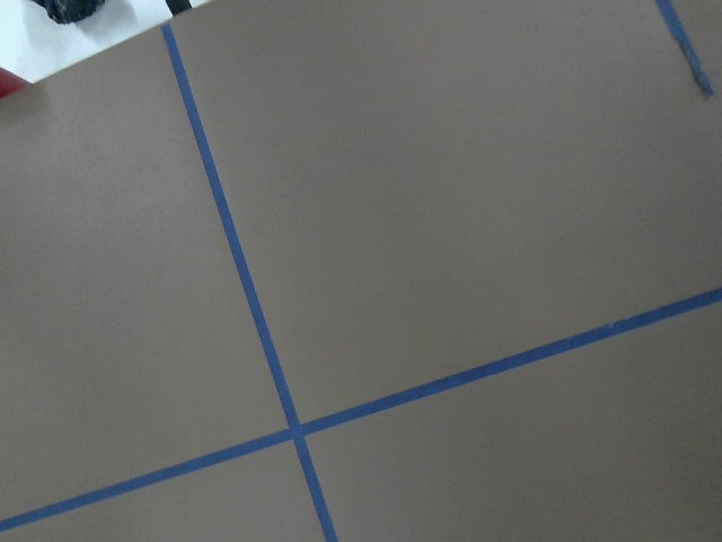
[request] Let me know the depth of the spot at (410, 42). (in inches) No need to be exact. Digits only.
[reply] 18
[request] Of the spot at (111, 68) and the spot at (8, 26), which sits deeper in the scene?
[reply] spot at (8, 26)
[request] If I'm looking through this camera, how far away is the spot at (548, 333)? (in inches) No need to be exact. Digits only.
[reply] 16
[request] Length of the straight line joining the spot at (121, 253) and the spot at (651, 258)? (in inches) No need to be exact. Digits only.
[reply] 18
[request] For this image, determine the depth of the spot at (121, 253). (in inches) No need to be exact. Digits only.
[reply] 19
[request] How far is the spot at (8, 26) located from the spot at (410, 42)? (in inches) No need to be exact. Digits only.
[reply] 20
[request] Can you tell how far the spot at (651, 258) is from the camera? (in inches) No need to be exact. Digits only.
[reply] 16
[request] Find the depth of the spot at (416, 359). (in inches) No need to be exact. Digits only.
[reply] 17
